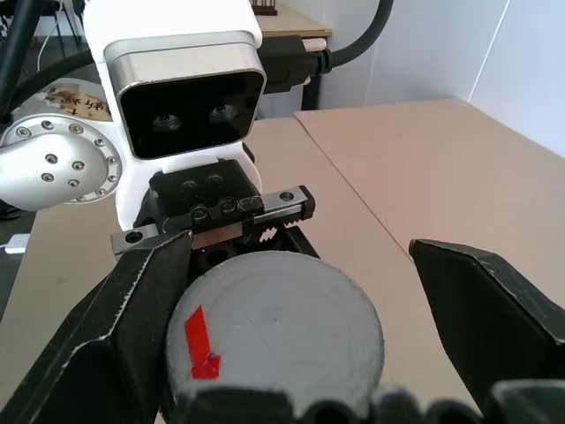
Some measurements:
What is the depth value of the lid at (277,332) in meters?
I'd say 0.07m.
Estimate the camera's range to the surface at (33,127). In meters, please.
It's 0.16m away.
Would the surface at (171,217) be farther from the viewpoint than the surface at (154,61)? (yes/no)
Yes
